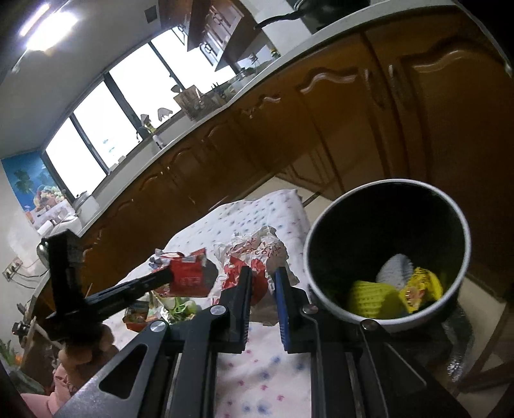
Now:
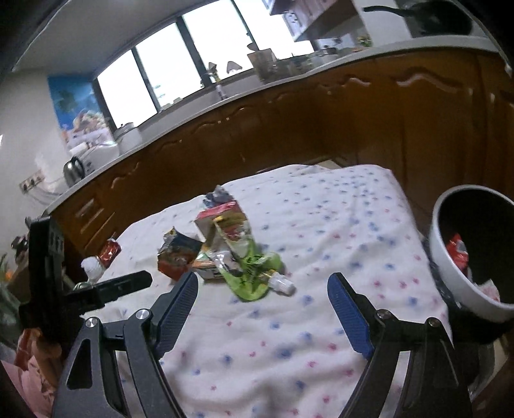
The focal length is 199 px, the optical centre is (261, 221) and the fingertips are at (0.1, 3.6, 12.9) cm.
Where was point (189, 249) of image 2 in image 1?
[142, 309]
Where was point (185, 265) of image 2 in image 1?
[144, 320]
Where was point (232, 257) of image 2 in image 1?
[166, 310]
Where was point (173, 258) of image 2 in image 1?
[134, 318]
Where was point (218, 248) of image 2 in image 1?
[157, 304]
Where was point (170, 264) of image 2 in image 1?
[133, 322]
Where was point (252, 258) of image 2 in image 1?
[179, 308]
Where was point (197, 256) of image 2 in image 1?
[147, 313]
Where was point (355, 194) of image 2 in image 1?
[255, 230]
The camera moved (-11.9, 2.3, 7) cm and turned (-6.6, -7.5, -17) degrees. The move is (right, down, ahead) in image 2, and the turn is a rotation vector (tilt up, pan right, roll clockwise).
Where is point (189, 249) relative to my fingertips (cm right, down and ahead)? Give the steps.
Same point in image 1: (142, 309)
Lens distortion: too large to triangulate
Depth by eye ≈ 30.1 cm
Right of the camera ≈ -11.5 cm
Down from the camera ≈ 4.6 cm
From the fingertips = (right, down, depth) - fingertips = (-11.5, 4.6, 30.1) - (0.1, 3.6, 12.9) = (-11.6, 1.0, 17.2) cm
Is that point where the fingertips would close? no
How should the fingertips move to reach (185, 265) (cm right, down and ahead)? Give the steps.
Same point in image 1: (144, 320)
Lens distortion: too large to triangulate
Depth by eye ≈ 29.6 cm
Right of the camera ≈ -12.1 cm
Down from the camera ≈ 7.0 cm
From the fingertips = (right, down, depth) - fingertips = (-12.1, 7.0, 29.6) - (0.1, 3.6, 12.9) = (-12.2, 3.4, 16.7) cm
Is that point where the fingertips would close? no
